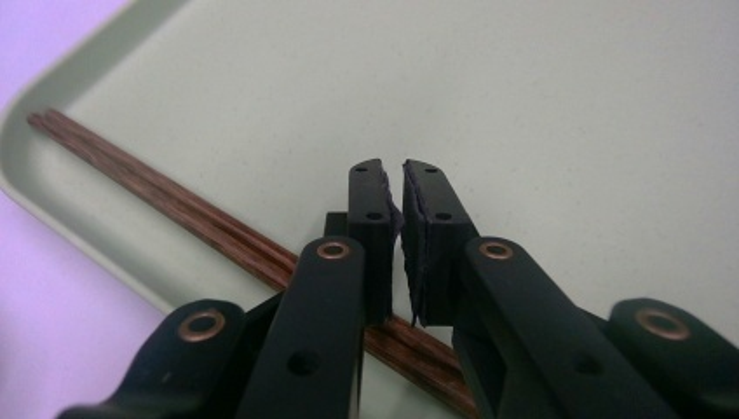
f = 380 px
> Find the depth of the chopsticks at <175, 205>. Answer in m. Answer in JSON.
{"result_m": 0.127}
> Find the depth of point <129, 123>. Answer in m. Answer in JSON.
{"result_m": 0.147}
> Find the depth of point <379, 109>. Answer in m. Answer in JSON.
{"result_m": 0.147}
